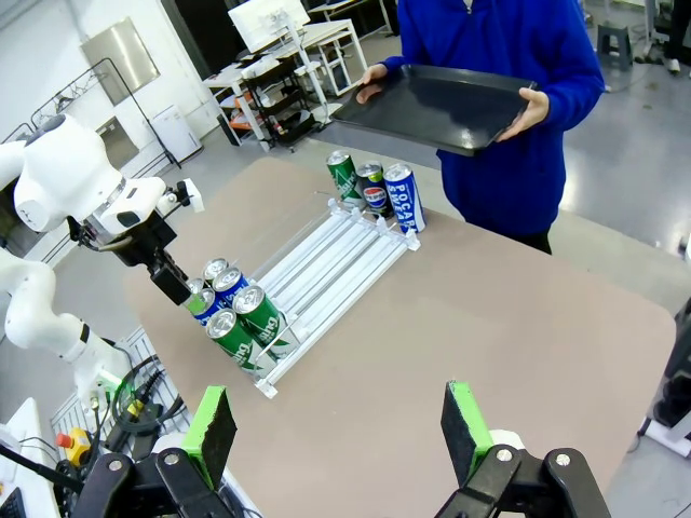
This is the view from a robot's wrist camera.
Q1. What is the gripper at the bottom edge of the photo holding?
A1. It isn't holding anything; its jaws are open and empty.

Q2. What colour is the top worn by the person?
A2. The person's top is blue.

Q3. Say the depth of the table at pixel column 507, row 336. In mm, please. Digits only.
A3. 531

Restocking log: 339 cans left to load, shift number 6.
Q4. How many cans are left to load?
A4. There are 339 cans left to load.

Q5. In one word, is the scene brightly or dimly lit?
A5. Brightly

